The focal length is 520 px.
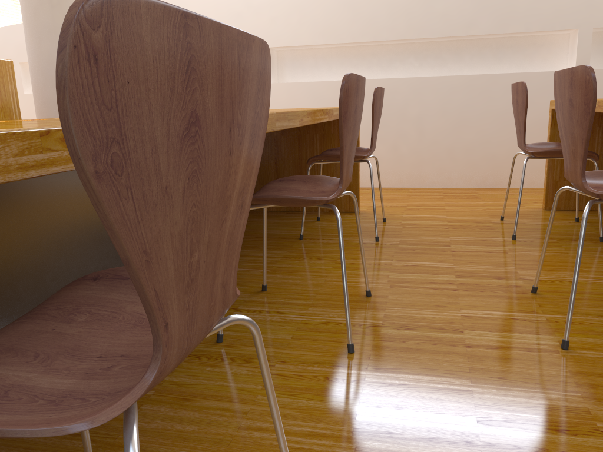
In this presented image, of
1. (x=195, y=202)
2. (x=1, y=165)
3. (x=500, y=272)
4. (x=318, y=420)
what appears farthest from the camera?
(x=500, y=272)

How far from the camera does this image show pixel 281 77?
414cm

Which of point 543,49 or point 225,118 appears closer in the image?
point 225,118

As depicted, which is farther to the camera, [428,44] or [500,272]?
[428,44]

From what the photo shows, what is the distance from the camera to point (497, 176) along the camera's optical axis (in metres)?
3.73

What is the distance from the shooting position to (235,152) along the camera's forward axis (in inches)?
20.0

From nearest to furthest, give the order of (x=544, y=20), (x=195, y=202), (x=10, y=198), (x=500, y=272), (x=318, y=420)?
(x=195, y=202) < (x=318, y=420) < (x=10, y=198) < (x=500, y=272) < (x=544, y=20)

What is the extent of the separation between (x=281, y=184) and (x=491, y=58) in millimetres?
2779

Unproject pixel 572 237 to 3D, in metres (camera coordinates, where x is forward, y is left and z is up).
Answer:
(2.36, -1.23, -0.05)

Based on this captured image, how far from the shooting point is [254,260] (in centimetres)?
217

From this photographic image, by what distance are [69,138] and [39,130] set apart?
0.88 feet

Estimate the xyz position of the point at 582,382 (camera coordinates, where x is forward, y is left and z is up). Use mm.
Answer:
(1159, -623, -348)

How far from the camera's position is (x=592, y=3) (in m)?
3.36

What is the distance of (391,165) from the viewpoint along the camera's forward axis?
3886 millimetres

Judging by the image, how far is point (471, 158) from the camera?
3.74 metres

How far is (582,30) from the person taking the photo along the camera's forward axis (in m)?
3.41

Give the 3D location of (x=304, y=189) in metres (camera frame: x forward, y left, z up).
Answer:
(1.59, -0.01, 0.11)

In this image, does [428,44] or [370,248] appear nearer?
[370,248]

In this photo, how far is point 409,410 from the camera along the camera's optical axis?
108 cm

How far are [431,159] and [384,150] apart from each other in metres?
0.34

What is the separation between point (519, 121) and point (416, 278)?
1.00 metres

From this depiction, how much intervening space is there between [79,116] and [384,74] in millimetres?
3893

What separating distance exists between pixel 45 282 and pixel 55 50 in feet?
3.83
